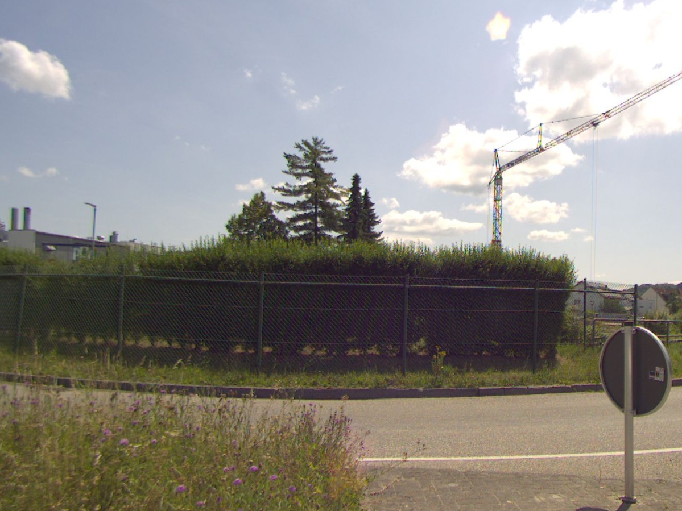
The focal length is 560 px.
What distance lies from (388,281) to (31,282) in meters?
9.58

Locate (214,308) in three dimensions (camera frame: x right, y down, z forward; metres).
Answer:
(-2.81, 1.16, 13.10)

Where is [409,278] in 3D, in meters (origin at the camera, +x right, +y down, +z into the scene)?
(1.55, 0.50, 12.49)

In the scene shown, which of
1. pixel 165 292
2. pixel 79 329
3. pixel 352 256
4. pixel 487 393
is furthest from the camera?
pixel 79 329

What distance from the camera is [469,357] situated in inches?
485

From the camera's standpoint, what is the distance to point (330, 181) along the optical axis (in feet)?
204

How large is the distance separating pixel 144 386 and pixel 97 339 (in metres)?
4.35

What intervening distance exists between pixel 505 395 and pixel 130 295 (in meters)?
9.15

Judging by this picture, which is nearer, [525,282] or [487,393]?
[487,393]

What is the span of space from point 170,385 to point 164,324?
11.7 feet

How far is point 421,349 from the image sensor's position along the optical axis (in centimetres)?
1279

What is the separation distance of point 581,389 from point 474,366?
6.79ft

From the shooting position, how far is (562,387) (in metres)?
10.2

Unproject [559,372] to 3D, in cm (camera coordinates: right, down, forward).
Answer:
(455, 233, 1104)

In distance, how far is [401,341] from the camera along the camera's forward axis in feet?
35.5

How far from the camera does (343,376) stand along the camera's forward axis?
10392mm

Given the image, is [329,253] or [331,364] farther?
[329,253]

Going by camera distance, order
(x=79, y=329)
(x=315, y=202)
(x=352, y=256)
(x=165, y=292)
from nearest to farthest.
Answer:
(x=352, y=256) → (x=165, y=292) → (x=79, y=329) → (x=315, y=202)

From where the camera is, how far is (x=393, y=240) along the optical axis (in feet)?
41.1

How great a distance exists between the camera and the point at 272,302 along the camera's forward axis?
41.7ft

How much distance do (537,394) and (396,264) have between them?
430 cm

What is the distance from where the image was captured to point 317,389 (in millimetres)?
9970

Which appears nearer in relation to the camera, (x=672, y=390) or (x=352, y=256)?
(x=672, y=390)
